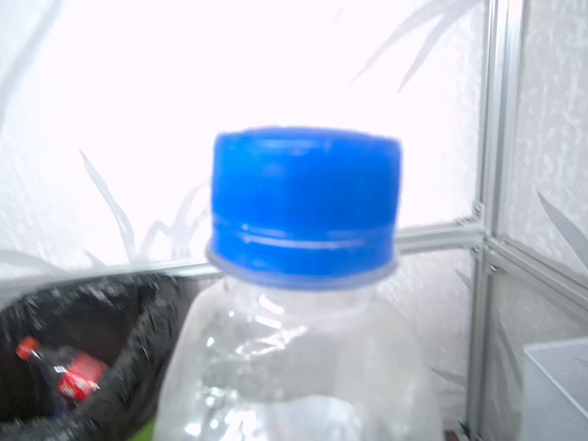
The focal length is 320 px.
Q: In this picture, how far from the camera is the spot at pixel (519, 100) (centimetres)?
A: Roughly 48 cm.
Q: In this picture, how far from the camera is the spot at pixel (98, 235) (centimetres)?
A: Roughly 56 cm.
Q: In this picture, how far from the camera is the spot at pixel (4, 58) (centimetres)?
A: Roughly 48 cm.
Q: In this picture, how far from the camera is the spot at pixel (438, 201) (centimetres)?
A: Roughly 55 cm.
